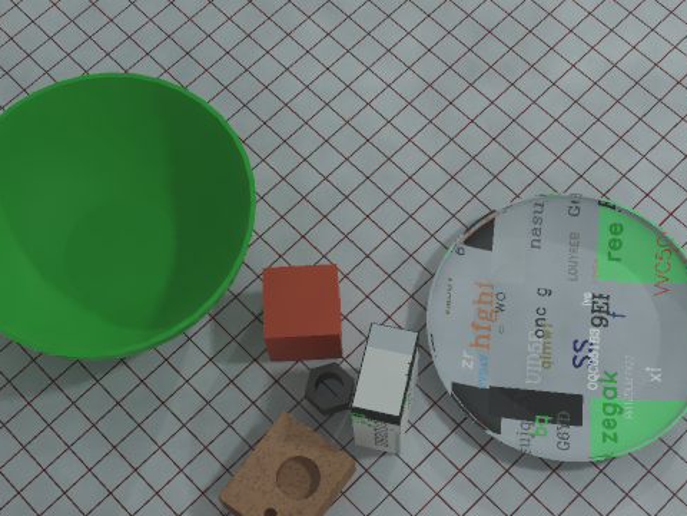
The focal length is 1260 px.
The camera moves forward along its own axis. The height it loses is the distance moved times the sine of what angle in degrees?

67

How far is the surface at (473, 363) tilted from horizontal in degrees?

15

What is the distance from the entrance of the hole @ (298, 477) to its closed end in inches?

0.3

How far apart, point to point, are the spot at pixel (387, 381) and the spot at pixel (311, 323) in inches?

2.8

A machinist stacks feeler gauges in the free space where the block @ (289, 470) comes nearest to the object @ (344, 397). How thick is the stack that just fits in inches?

0.6

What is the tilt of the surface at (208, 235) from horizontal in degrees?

38

